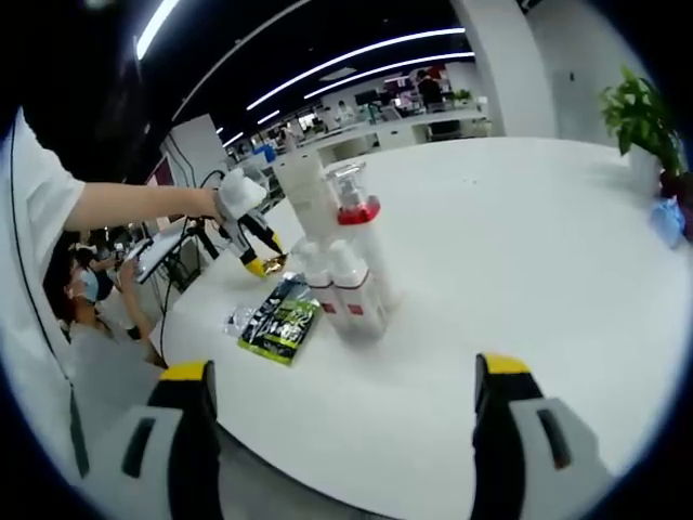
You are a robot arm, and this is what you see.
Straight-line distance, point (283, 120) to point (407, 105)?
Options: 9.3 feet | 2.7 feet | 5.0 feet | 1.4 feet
9.3 feet
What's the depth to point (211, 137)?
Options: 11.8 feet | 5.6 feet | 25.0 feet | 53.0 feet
11.8 feet
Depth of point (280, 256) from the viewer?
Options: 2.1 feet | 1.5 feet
1.5 feet
